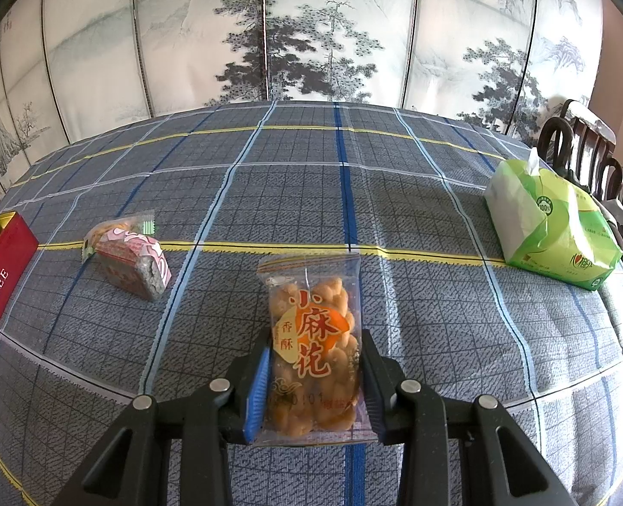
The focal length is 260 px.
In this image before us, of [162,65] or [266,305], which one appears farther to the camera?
[162,65]

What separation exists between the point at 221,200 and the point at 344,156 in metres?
0.132

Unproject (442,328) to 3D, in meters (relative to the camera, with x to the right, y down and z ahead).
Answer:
(0.072, 0.041, 0.128)

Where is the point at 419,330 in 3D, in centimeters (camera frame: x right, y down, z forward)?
(5.8, 4.1, 12.9)

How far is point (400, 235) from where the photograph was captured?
0.179 m

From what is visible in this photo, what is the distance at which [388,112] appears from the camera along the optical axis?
386mm

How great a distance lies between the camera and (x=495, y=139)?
1.219ft

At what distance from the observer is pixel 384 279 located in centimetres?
15.3

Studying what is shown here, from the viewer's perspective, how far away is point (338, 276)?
0.115 m

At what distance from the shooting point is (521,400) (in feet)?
0.300

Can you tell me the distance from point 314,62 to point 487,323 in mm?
887

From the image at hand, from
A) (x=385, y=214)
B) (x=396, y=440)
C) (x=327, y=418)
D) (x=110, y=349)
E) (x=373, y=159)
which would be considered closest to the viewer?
(x=396, y=440)

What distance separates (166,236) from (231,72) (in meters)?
0.820

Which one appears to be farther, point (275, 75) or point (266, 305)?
point (275, 75)

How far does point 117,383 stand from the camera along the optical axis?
101 mm

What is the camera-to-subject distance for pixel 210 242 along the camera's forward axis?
173 mm

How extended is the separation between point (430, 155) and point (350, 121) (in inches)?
4.97
